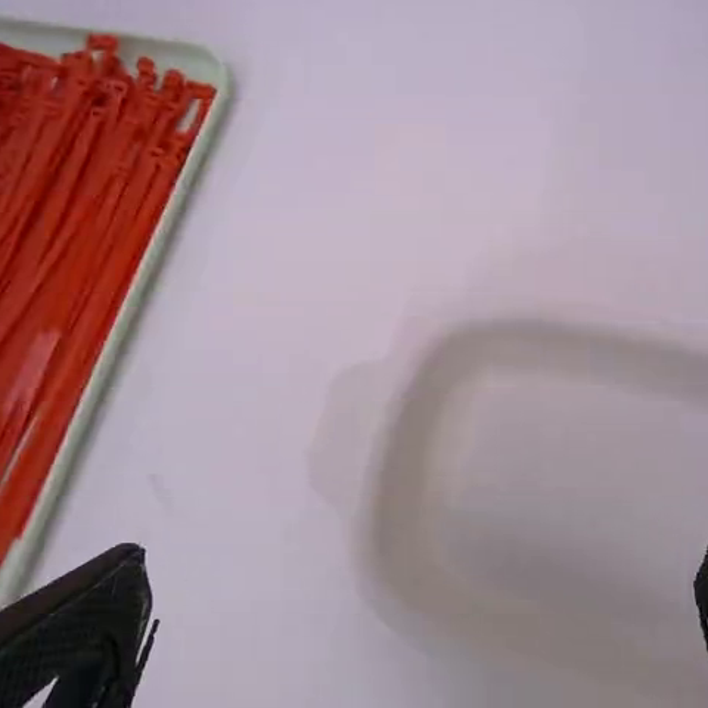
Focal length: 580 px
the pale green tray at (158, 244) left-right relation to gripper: left
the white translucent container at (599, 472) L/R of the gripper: right
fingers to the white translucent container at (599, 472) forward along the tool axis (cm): 14.0
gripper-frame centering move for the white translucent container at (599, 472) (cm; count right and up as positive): [7.7, -8.4]
